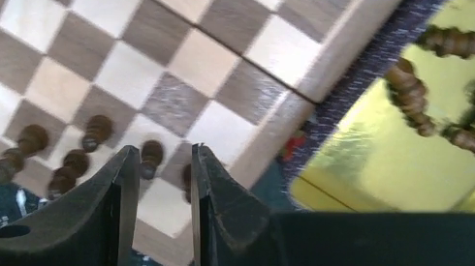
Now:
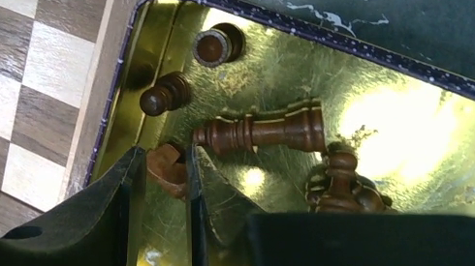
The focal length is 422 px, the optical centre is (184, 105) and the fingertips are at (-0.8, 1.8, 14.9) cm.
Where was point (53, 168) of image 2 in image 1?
[308, 44]
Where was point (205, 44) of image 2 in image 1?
out of view
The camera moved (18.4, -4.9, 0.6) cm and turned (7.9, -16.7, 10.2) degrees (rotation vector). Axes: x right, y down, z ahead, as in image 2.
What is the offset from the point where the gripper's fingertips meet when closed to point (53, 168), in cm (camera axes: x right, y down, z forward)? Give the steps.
In image 1: (308, 44)
Lens distortion: small
Without the rotation = (308, 44) rotated by (-7.9, 16.7, -10.2) degrees = (445, 63)
Shift in x = 445 - 53 = 392 px
Pixels from centre = 445 - 184 = 261 px
Depth = (focal length * move right - pixels from centre * move ahead) / shift = (422 * 18.4 - 261 * 0.6) / 392 = (7764.8 - 156.6) / 392 = 7608.2 / 392 = 19.4 cm
Right of the camera = (x - centre x) * depth / focal length = (53 - 184) * 19.4 / 422 = -6.0 cm
Down from the camera = (y - centre y) * depth / focal length = (168 - 105) * 19.4 / 422 = 2.9 cm
From the fingertips = (right, down, depth) - fingertips = (-6.0, 2.9, 19.4) - (-0.8, 1.8, 14.9) = (-5.2, 1.1, 4.5) cm
Would closing now pinch that exact spot? no
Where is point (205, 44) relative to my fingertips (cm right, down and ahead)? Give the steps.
In image 1: out of view, so can't triangulate
Depth by eye ~ 15.1 cm
Right of the camera = (x - centre x) * depth / focal length = (205 - 184) * 15.1 / 422 = 0.8 cm
Down from the camera = (y - centre y) * depth / focal length = (44 - 105) * 15.1 / 422 = -2.2 cm
From the fingertips = (right, down, depth) - fingertips = (0.8, -2.2, 15.1) - (-0.8, 1.8, 14.9) = (1.6, -4.0, 0.2) cm
Would closing now pinch that exact spot? no
